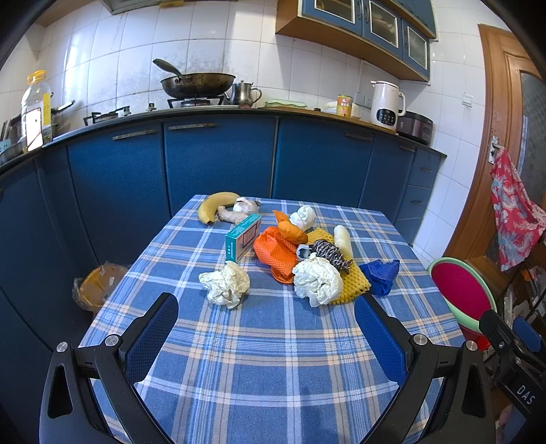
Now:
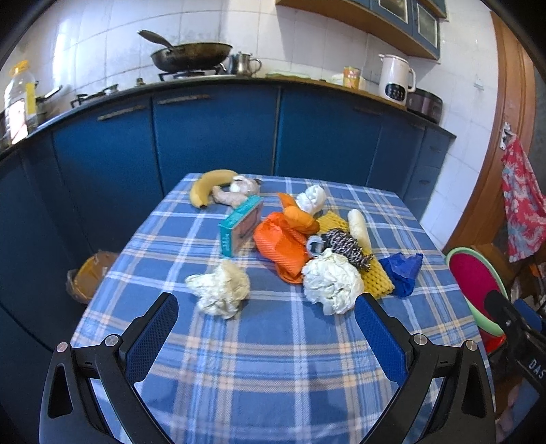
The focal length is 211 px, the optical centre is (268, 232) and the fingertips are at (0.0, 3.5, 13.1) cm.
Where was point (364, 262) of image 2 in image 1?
[344, 265]
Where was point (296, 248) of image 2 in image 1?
[288, 255]
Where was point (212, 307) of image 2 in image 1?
[220, 297]
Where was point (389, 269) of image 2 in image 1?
[368, 272]
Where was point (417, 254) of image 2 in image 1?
[394, 261]
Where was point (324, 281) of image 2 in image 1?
[309, 277]
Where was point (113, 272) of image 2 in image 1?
[132, 272]
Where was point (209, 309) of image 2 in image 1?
[216, 299]
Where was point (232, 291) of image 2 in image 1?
[236, 284]
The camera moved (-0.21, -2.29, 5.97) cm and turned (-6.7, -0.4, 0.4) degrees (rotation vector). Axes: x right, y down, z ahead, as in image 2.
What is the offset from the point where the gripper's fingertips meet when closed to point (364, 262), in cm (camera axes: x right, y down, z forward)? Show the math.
In image 1: (344, 265)
Lens distortion: small
With the camera's turn undone = (344, 265) rotated by (6.7, 0.4, -0.4) degrees = (345, 240)
Disparity in y = 240 - 262 = -22 px
Pixels from centre = 240 - 232 = 8 px
Depth = (focal length × move down - pixels from centre × move ahead) / disparity = (211 × (-2.29) - 8 × 5.97) / (-22) = (-483.19 - 47.76) / (-22) = -530.95 / (-22) = 24.1 cm
Right of the camera ≈ 12.0 cm
Down from the camera ≈ 3.7 cm
From the fingertips = (right, down, depth) - fingertips = (12.0, 3.7, 24.1) - (0.0, 3.5, 13.1) = (12.0, 0.2, 11.0) cm
If I closed now, would that point be between the fingertips? no
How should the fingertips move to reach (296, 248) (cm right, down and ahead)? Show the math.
In image 1: (288, 255)
Lens distortion: small
With the camera's turn undone = (288, 255) rotated by (6.7, 0.4, -0.4) degrees = (289, 230)
Disparity in y = 230 - 248 = -18 px
Pixels from centre = 230 - 232 = -2 px
Depth = (focal length × move down - pixels from centre × move ahead) / disparity = (211 × (-2.29) - (-2) × 5.97) / (-18) = (-483.19 - (-11.94)) / (-18) = -471.25 / (-18) = 26.2 cm
Right of the camera = (x - centre x) × depth / focal length = (296 - 268) × 26.2 / 211 = 3.5 cm
Down from the camera = (y - centre y) × depth / focal length = (248 - 232) × 26.2 / 211 = 2.0 cm
From the fingertips = (right, down, depth) - fingertips = (3.5, 2.0, 26.2) - (0.0, 3.5, 13.1) = (3.5, -1.5, 13.1) cm
If I closed now, would that point be between the fingertips? no
